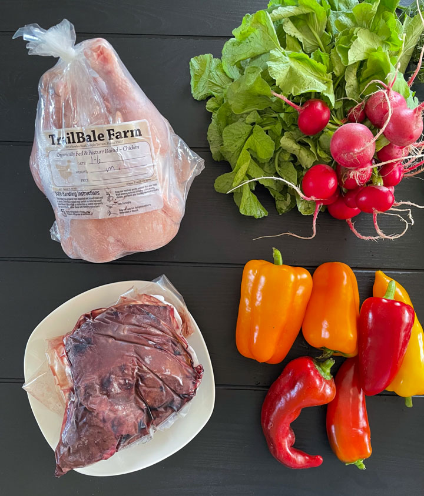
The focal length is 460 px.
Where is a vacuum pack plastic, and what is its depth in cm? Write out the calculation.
Location: (103, 151)
Opposite edges: (58, 24), (141, 250)
Apparent span = √((141 − 58)² + (250 − 24)²) = 241 px
Real span ≈ 26.3 cm
Distance = focal length × real span / apparent span = 460 × 26.3 / 241 = 50.2 cm
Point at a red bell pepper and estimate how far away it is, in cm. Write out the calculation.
Location: (383, 339)
Opposite edges: (371, 395), (393, 281)
Apparent span = √((393 − 371)² + (395 − 281)²) = 116 px
Real span ≈ 14.5 cm
Distance = focal length × real span / apparent span = 460 × 14.5 / 116 = 57.5 cm
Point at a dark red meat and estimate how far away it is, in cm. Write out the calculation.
Location: (122, 379)
Opposite edges: (60, 475), (165, 305)
Apparent span = √((165 − 60)² + (475 − 305)²) = 200 px
Real span ≈ 21.3 cm
Distance = focal length × real span / apparent span = 460 × 21.3 / 200 = 49.0 cm
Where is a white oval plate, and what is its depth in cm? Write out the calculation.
Location: (159, 438)
Opposite edges: (46, 318), (182, 446)
Apparent span = √((182 − 46)² + (446 − 318)²) = 187 px
Real span ≈ 23.1 cm
Distance = focal length × real span / apparent span = 460 × 23.1 / 187 = 56.8 cm
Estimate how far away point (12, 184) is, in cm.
61.6
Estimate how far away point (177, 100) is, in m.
0.619
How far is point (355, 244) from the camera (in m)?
0.623
